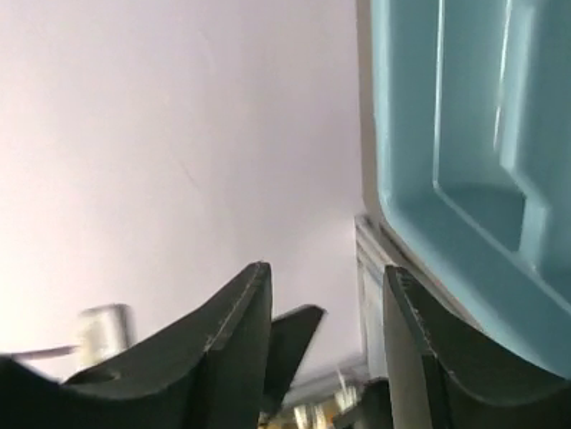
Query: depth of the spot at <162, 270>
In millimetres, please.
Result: 740 millimetres
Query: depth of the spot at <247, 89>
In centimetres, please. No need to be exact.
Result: 64 centimetres
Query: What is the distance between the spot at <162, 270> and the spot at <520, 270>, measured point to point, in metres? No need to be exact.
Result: 0.51 metres
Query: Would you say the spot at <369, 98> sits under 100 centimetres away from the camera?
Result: yes
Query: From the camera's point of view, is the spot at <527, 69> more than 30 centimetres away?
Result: no
